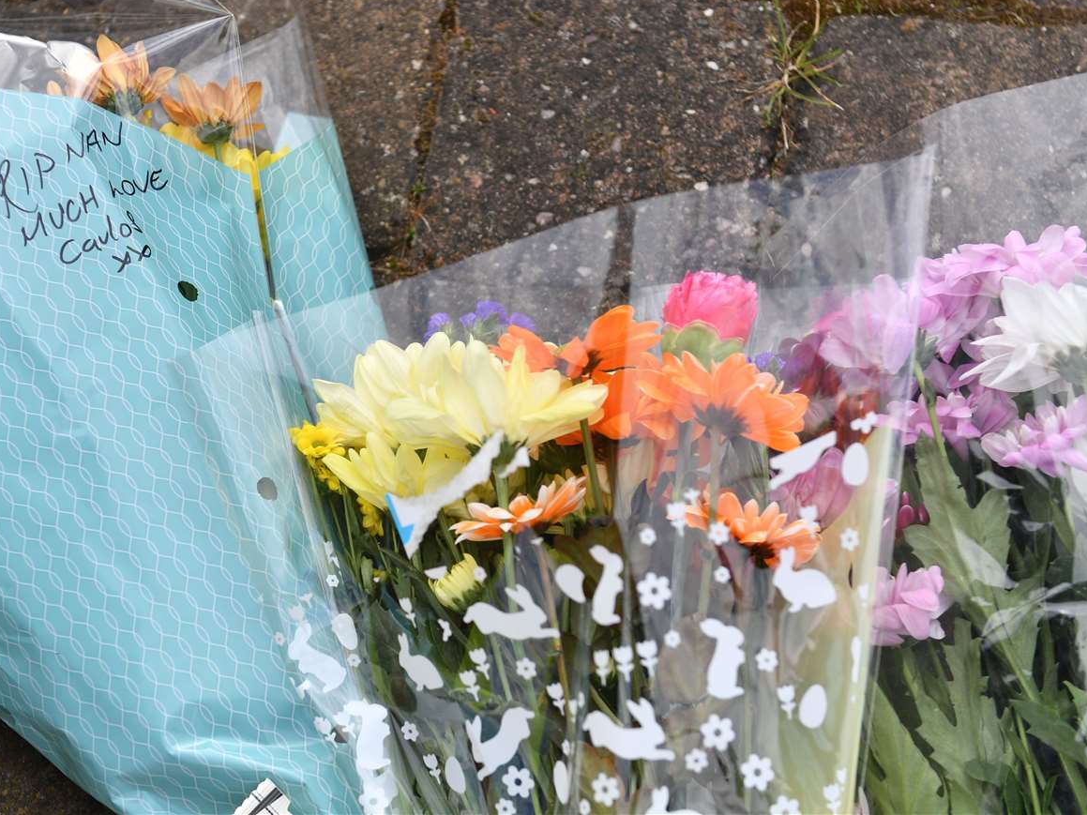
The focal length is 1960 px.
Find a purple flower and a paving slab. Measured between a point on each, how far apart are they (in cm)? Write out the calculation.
Purple flower: pixel (984, 276), depth ≈ 69.4 cm
Paving slab: pixel (587, 108), depth ≈ 101.6 cm
Gap in the image plane ≈ 14.1 cm
Depth gap = 101.6 - 69.4 = 32.2 cm
Total distance = √(gap in the image plane² + depth gap²) = √(14.1² + 32.2²) = 35.2 cm
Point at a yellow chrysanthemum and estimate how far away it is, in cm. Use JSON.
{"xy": [452, 398], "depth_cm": 63.8}
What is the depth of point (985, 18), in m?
1.03
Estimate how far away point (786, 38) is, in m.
1.02
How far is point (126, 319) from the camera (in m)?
0.73
